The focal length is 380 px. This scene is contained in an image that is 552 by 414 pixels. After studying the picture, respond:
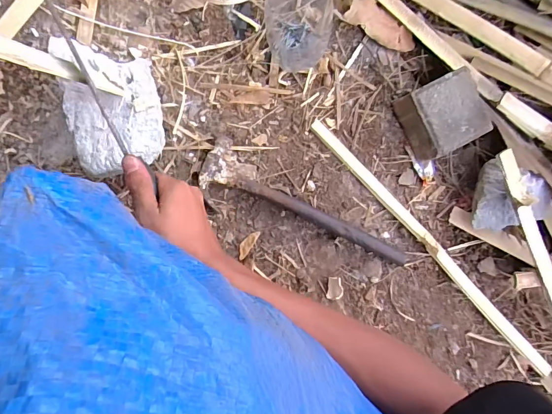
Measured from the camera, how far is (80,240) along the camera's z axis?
10.4cm

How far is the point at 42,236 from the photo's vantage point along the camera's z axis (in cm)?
9.9

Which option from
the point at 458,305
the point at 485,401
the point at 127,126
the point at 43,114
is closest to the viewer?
the point at 485,401

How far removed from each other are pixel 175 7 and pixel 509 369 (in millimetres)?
709

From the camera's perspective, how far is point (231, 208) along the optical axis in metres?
0.520

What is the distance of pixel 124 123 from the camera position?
443mm

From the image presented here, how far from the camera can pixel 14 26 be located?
1.555 feet

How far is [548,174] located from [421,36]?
0.267 meters

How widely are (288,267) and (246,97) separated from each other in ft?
0.801

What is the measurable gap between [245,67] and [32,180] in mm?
470

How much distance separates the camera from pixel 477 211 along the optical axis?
1.769 ft

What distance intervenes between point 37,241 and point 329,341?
27.9 cm

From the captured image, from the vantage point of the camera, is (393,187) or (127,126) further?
(393,187)

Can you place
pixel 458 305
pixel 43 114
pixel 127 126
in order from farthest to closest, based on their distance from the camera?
pixel 458 305
pixel 43 114
pixel 127 126

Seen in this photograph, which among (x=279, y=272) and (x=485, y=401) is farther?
(x=279, y=272)

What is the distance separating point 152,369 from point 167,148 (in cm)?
44.9

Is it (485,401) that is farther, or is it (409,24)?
(409,24)

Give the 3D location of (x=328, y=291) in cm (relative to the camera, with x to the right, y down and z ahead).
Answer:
(7.4, 11.8, 52.3)

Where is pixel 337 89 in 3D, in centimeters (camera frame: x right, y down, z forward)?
(8.9, -17.0, 54.6)

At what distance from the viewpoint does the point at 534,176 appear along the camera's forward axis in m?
0.525

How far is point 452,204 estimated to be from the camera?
1.852 ft

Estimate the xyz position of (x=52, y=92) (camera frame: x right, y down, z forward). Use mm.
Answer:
(-295, -151, 497)

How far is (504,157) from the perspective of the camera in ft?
1.562
